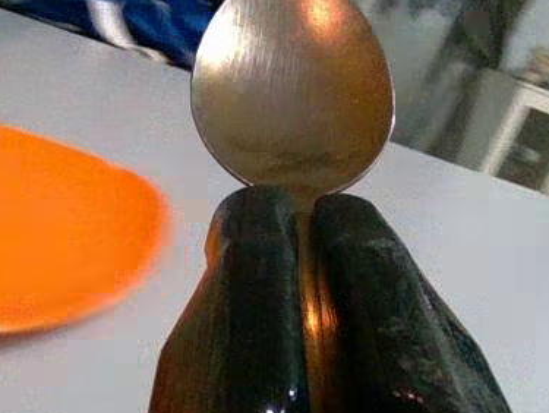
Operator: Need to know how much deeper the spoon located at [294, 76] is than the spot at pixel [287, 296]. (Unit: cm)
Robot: 5.6 cm
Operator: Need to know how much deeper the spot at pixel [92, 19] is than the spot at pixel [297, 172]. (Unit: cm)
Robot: 73.5 cm
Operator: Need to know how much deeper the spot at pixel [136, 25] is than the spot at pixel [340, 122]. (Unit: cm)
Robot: 77.9 cm
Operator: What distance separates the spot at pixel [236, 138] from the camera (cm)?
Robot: 12.2 cm
